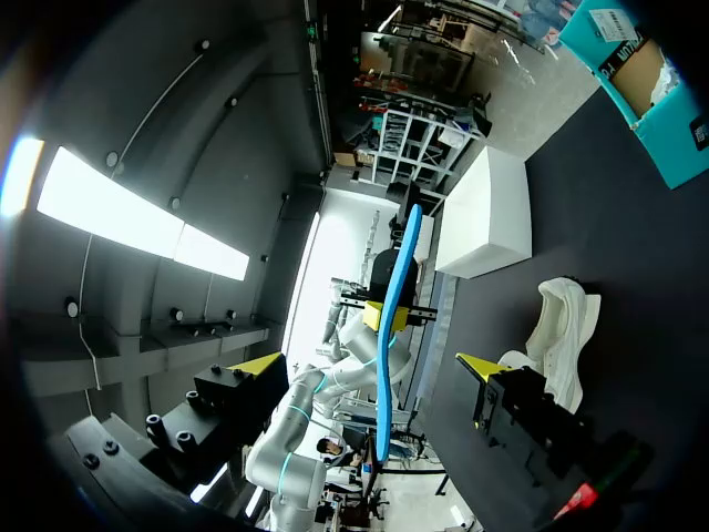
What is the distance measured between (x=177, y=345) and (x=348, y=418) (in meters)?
2.000

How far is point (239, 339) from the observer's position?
11.052 ft

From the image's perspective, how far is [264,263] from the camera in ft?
15.372

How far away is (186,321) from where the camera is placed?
7.717 ft

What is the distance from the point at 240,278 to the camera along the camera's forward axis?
2.281m

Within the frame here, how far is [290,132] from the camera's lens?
3.521 meters

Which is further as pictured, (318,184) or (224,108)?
(318,184)

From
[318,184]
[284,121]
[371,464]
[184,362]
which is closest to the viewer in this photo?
[371,464]

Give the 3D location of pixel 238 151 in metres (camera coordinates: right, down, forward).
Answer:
(-1.938, -1.774, 2.658)

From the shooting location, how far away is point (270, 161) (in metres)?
3.687

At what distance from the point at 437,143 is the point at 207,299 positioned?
4761 mm

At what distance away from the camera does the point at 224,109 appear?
76.03 inches

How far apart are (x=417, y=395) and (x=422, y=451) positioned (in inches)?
39.56

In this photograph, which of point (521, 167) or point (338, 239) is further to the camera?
point (338, 239)

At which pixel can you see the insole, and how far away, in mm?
[384, 378], 188 mm

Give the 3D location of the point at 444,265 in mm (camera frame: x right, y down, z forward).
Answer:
(241, -24, 741)

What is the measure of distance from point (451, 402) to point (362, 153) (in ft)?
14.882

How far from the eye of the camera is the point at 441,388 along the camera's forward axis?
2.679 ft
